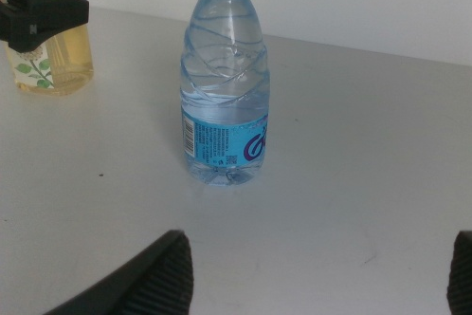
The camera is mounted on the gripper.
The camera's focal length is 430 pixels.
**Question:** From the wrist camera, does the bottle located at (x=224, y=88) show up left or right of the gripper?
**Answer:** left

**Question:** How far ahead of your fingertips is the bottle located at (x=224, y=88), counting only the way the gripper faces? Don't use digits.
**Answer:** eight inches

